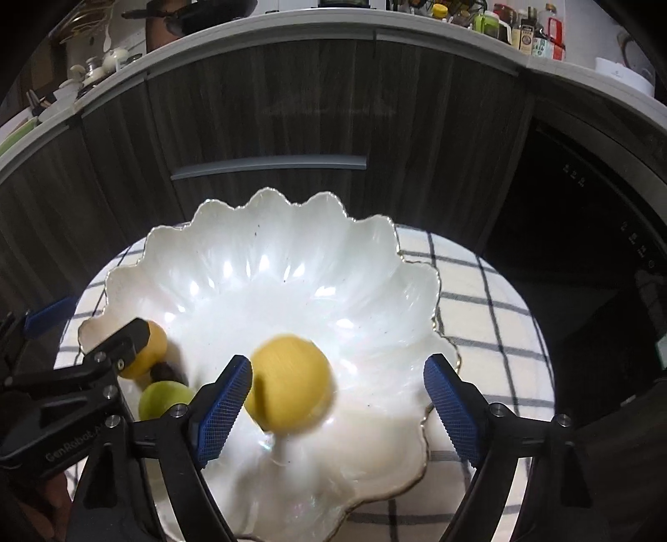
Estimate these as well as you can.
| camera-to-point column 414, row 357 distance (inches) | 6 |
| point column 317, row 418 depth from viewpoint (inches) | 6 |
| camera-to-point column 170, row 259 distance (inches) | 9 |
